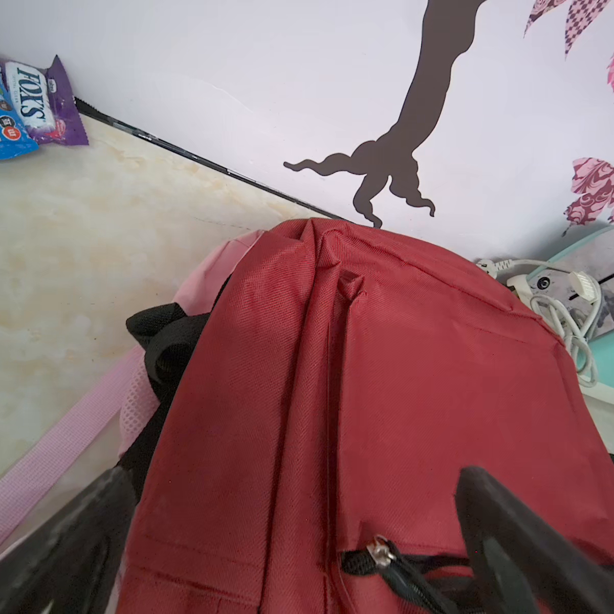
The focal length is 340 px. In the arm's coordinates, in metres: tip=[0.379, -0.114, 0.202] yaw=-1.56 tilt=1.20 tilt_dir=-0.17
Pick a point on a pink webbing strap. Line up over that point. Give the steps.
Pink webbing strap: at (25, 491)
Going straight down, the gripper lands at: (220, 528)
Offset right in the image ≈ -0.096 m
Offset up in the image ≈ 0.026 m
Image right, in the arm's axes = (cos(yaw), sin(yaw)) = (cos(-1.56), sin(-1.56)) = (0.011, -1.000)
Image up, in the arm's axes = (-sin(yaw), cos(yaw)) = (1.000, 0.011)
Move = offset right * image right + offset up * image up = -0.096 * (0.011, -1.000) + 0.026 * (1.000, 0.011) = (0.025, 0.096) m
Target = tip + move = (0.379, -0.114) + (0.025, 0.096) = (0.404, -0.018) m
Length of the move = sqrt(0.025^2 + 0.096^2) = 0.099 m
Already lined up (within 0.02 m)? 0.099 >= 0.02, so no
